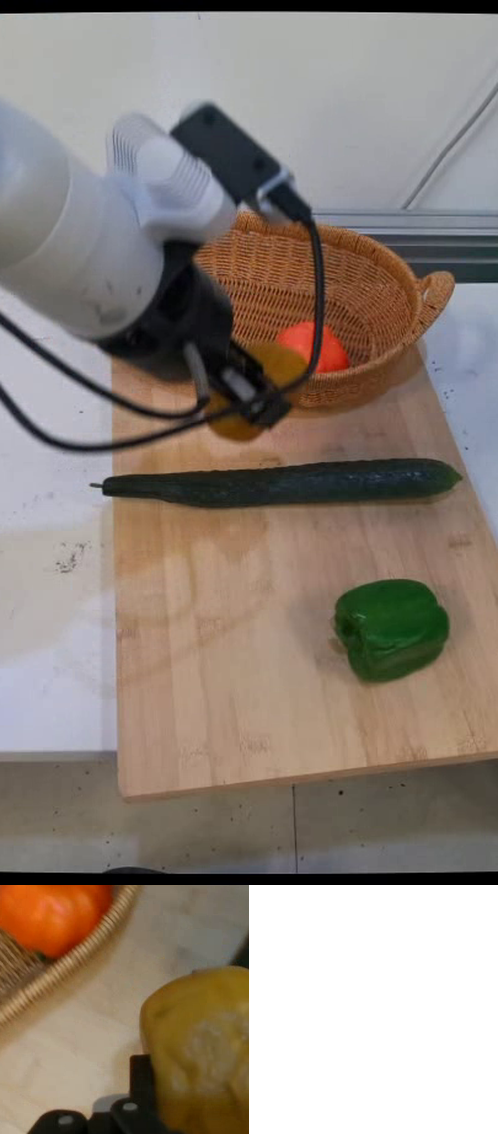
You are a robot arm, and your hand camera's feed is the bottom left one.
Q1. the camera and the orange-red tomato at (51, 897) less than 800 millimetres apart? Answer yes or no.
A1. yes

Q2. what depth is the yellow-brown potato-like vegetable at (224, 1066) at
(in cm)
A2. 16.0

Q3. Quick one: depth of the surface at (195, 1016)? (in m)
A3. 0.167

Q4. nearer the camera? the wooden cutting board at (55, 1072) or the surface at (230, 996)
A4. surface at (230, 996)

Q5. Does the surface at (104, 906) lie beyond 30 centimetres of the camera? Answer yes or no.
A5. yes

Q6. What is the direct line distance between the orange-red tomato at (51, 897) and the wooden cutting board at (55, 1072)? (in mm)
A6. 129

